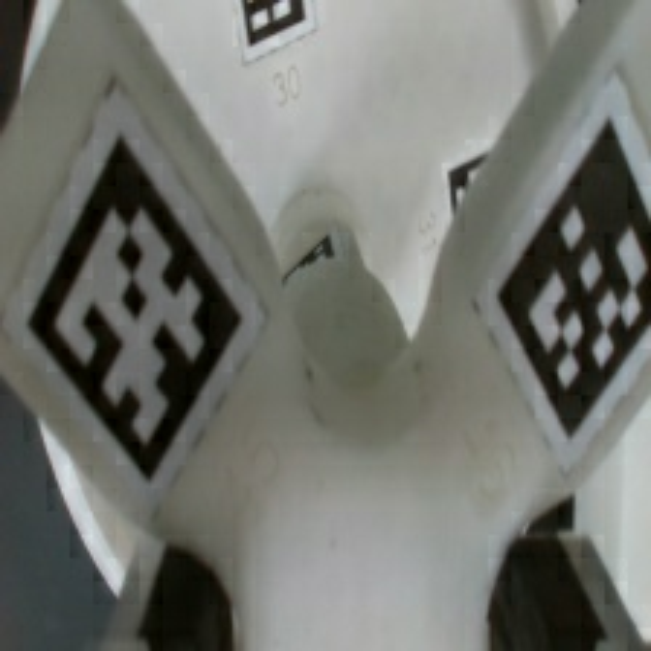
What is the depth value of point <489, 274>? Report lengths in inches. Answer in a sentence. Seen from the camera, point <489, 274> lies at a depth of 2.4 in.
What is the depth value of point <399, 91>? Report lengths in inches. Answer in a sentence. Seen from the camera, point <399, 91> lies at a depth of 6.6 in.
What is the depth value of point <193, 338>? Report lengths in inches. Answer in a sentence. Seen from the camera, point <193, 338> lies at a depth of 2.4 in.
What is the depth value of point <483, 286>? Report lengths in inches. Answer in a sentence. Seen from the camera, point <483, 286> lies at a depth of 2.4 in.
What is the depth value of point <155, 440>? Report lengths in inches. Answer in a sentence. Seen from the camera, point <155, 440> lies at a depth of 2.5 in.
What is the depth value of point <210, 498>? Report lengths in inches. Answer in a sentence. Seen from the camera, point <210, 498> lies at a depth of 2.6 in.
